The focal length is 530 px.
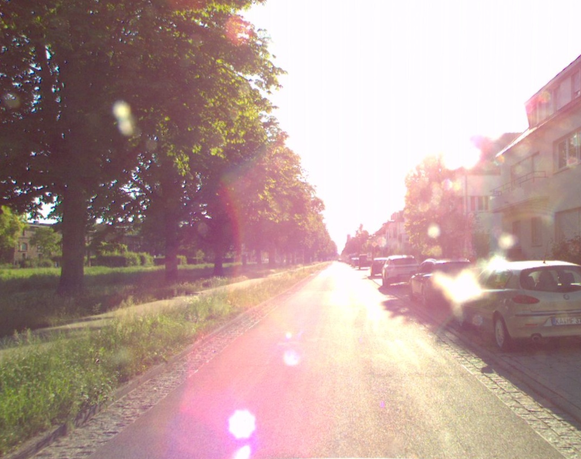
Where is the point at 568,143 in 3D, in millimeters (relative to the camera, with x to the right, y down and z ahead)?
(11676, -3514, 21297)

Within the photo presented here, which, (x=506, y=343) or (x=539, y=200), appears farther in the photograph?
(x=539, y=200)

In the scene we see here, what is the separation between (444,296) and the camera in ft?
48.0

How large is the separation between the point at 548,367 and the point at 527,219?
21505mm

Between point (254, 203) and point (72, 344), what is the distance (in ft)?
88.2

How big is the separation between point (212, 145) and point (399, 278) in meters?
14.9

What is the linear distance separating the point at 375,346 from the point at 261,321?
14.8 ft

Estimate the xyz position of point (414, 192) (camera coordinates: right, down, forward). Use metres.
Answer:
(9.45, -2.69, 38.72)

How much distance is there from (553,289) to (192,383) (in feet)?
16.8

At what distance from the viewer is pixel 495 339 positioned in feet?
28.9

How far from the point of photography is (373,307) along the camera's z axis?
1517 centimetres

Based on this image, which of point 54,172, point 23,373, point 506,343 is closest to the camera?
point 23,373

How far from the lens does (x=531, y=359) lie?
7.19 meters

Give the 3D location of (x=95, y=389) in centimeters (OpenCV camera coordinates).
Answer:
(-208, 173, 582)

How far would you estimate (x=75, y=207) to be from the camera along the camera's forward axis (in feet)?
55.5

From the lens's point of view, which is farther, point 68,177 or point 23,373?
point 68,177

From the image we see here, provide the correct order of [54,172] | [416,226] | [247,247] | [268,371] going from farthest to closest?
[247,247], [416,226], [54,172], [268,371]

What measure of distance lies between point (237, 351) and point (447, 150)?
40.2 meters

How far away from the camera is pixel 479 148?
4256cm

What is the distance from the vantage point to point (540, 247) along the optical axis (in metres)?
24.3

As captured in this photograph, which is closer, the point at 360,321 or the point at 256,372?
the point at 256,372

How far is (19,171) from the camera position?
12.3 m

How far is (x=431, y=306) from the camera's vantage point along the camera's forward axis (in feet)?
50.0
